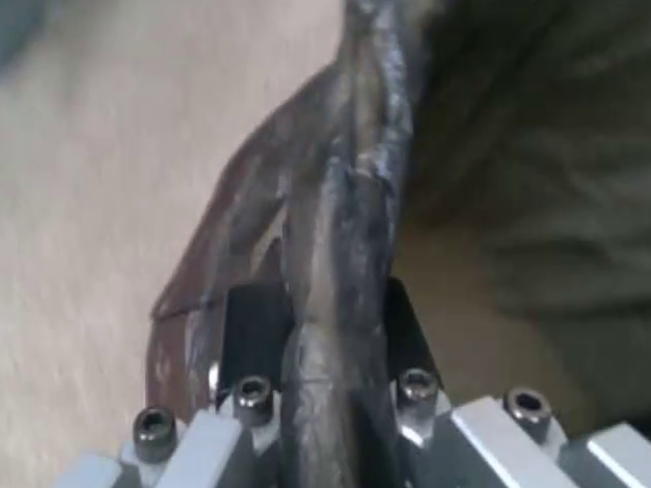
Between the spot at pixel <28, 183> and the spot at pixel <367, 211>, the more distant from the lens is the spot at pixel <28, 183>.
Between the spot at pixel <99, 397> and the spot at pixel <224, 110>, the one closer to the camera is the spot at pixel <99, 397>.
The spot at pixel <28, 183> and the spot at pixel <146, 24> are 0.217 m apart.
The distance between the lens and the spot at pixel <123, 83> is 0.550 m.
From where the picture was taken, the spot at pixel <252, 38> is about 0.606 m away.
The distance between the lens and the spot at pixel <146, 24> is 0.603 m.
